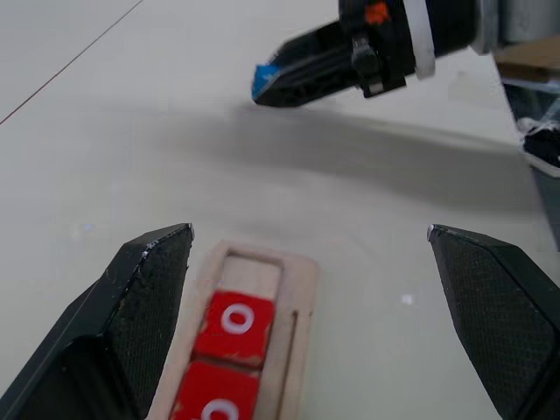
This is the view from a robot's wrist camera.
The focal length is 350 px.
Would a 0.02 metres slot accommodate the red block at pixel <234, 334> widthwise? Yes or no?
no
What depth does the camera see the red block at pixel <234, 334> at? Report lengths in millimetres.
158 millimetres
